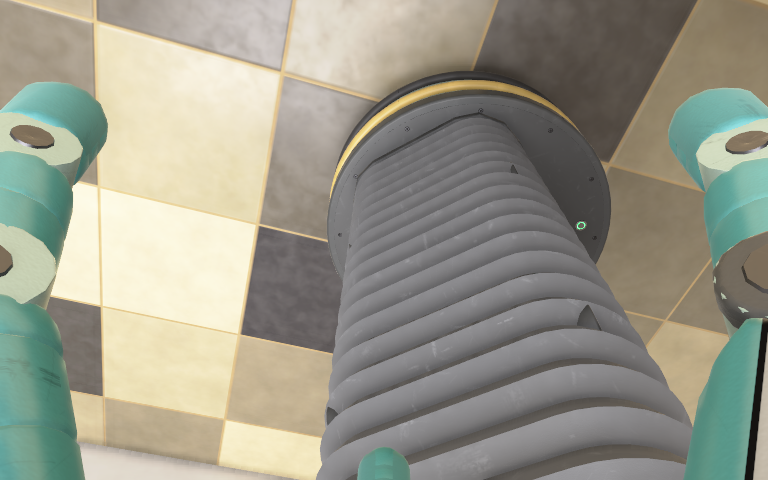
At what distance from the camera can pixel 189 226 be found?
4.133 feet

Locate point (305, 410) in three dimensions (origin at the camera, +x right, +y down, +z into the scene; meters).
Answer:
(-0.251, 0.545, 1.611)

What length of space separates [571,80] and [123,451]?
1787 millimetres

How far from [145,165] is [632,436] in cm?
115.5

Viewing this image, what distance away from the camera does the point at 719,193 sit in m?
0.09

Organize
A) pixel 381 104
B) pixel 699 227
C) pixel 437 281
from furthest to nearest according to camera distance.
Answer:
pixel 699 227, pixel 381 104, pixel 437 281

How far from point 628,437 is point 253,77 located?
0.98m

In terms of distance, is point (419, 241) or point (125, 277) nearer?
point (419, 241)

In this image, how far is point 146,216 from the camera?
1246 mm

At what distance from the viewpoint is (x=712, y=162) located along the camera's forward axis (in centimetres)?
9.1

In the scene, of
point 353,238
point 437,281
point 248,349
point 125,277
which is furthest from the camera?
point 248,349

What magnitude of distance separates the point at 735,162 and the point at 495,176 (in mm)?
560

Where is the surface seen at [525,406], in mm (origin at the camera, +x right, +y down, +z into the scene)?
(100, 117, 356)

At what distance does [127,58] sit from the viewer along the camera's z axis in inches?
41.32

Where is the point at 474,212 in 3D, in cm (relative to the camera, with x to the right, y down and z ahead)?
(10.5, -3.2, 58.3)

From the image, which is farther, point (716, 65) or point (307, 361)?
point (307, 361)

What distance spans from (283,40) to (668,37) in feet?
2.56

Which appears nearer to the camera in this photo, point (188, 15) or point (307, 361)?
point (188, 15)

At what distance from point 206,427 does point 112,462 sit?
0.34 meters

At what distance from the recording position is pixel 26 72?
41.99 inches

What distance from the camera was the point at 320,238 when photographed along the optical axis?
50.16 inches

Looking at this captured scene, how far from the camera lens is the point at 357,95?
108.5cm

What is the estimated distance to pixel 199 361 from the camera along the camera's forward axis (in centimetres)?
150.3
